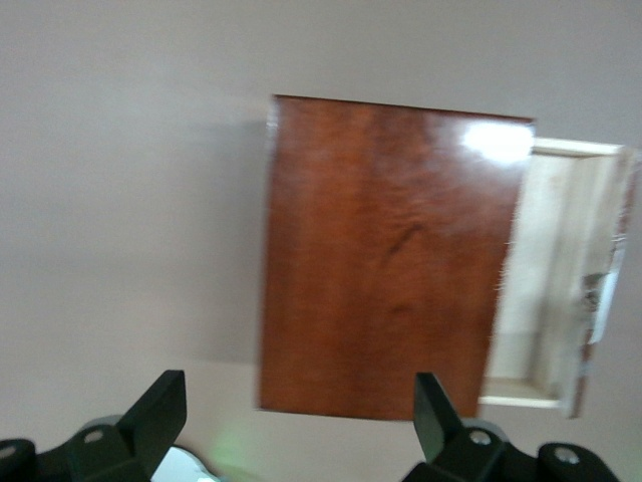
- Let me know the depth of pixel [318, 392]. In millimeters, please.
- 437 mm
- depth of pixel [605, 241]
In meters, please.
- 0.43 m
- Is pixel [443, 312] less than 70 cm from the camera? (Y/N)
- Y
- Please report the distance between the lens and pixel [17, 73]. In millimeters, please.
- 576 mm
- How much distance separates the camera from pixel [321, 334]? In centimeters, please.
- 42 cm
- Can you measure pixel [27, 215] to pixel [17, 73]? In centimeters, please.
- 21 cm
